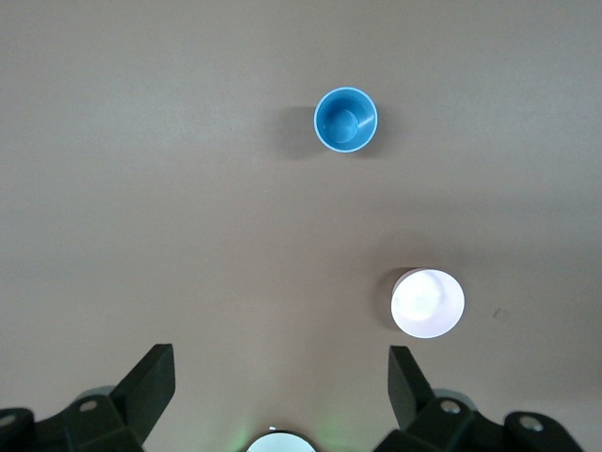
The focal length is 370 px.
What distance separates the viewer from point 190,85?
1.879ft

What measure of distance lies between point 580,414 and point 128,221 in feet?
2.937

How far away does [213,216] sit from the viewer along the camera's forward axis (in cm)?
61.5

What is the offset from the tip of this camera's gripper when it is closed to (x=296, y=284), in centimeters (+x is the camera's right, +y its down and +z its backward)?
(-0.2, 3.3, -47.3)

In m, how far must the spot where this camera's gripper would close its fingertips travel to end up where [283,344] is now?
0.517

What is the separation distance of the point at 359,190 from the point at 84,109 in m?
0.466

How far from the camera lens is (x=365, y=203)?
1.989ft

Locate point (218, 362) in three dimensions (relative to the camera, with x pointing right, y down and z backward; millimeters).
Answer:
(-157, 243, -671)

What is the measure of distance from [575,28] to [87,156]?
0.788m

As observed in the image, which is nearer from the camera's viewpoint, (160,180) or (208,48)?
(208,48)

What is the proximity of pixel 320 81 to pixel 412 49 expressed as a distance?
14.9 centimetres

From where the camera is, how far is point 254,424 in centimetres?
69.6

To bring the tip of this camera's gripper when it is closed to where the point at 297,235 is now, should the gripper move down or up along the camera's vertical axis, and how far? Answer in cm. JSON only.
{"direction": "up", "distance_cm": 5.2}

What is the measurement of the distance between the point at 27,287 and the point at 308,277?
504 millimetres

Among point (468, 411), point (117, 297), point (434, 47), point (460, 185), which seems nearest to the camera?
point (468, 411)

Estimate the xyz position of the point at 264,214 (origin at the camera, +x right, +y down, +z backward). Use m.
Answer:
(-0.066, -0.027, -0.613)

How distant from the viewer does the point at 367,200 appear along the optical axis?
605 mm

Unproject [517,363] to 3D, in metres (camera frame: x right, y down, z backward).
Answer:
(0.391, 0.244, -0.660)

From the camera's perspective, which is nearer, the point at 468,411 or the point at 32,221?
the point at 468,411

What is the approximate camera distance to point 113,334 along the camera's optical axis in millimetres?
664

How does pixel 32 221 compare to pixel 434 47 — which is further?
pixel 32 221

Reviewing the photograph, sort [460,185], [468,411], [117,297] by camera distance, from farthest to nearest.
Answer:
[117,297], [460,185], [468,411]

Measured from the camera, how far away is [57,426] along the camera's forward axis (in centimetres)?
10.2

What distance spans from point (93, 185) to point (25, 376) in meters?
0.400

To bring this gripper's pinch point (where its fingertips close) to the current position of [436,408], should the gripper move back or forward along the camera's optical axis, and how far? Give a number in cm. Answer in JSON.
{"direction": "back", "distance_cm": 6.0}

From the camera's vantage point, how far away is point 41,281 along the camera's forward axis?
64.5 centimetres

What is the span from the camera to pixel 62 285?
0.646 meters
